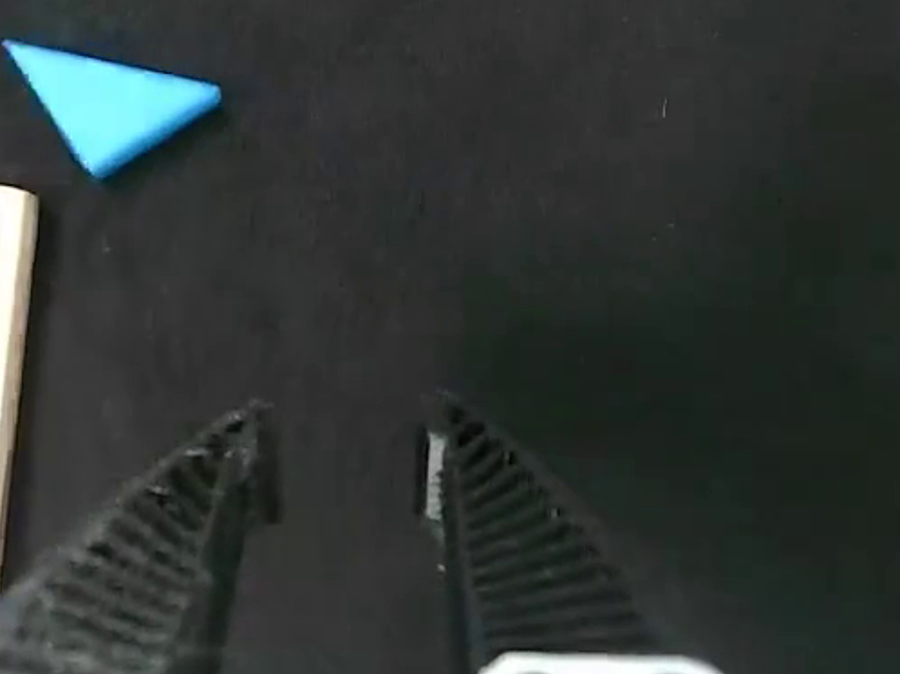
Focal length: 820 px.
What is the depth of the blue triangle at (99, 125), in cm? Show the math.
True size ~ 2.6 cm
Endpoints: (89, 175), (114, 61)
Size in pixels = sqrt((114 - 89)**2 + (175 - 61)**2) = 117 px
Distance from the camera = focal length * true size / size in pixels = 820 * 2.6 / 117 = 18.2 cm
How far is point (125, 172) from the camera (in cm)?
19.1
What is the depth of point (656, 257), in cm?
19.6
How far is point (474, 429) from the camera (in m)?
0.12
